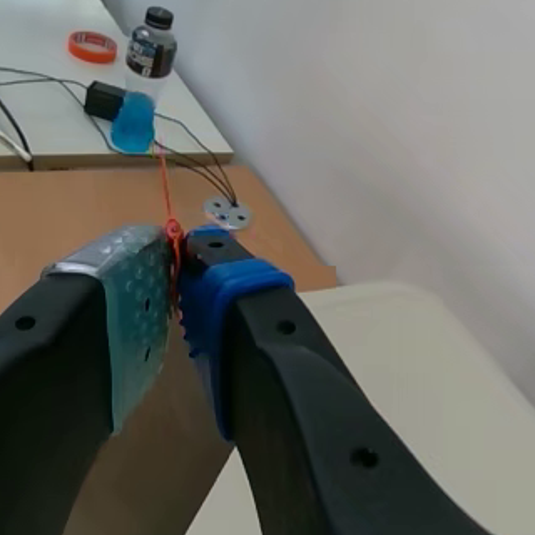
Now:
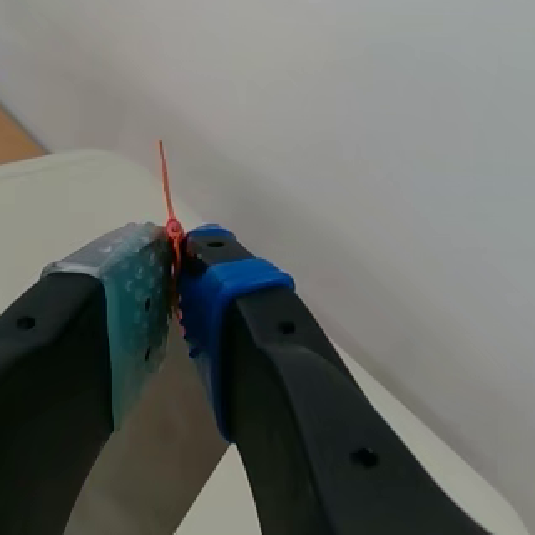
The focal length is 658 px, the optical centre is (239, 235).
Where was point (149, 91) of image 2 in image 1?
[449, 215]
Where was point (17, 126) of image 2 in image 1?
[290, 223]
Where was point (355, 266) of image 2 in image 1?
out of view
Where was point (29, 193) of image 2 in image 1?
[333, 329]
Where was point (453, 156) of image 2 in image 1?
out of view
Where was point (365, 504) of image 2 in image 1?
on the gripper
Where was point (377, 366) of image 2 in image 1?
out of view
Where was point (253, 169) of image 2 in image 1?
out of view
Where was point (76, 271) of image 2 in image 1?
on the gripper
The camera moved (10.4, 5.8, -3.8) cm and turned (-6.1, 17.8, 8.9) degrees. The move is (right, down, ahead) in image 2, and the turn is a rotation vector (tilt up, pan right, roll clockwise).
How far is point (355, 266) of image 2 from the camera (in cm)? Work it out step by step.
In image 1: out of view, so can't triangulate
Estimated depth ≈ 71.6 cm
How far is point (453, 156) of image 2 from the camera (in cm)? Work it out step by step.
In image 1: out of view, so can't triangulate
Estimated depth ≈ 61.1 cm
